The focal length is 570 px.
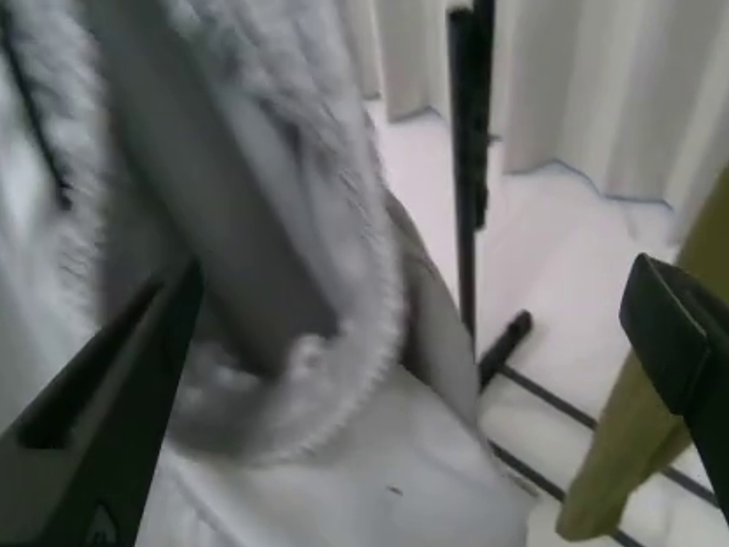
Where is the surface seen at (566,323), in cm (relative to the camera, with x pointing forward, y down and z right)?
(115.1, 10.2, 41.7)

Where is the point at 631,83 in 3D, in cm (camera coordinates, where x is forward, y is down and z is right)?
(108.7, -36.9, 51.9)

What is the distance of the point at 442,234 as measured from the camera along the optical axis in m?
1.346

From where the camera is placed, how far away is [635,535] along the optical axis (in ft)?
2.934

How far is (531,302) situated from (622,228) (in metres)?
0.294

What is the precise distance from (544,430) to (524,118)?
719 mm

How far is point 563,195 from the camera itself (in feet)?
4.487

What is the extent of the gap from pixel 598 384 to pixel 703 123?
0.518 metres

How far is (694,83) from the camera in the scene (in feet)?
3.365

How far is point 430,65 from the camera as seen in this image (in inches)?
58.94

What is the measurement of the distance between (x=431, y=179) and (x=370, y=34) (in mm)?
416

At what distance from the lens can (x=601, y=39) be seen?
3.632 ft

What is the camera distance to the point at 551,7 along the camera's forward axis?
1.127 metres

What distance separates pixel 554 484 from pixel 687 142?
701 mm

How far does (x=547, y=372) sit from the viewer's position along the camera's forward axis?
3.573 feet

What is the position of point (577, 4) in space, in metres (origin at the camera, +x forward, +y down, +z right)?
(1.111, -0.532, 0.421)

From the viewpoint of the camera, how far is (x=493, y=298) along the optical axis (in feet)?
3.991
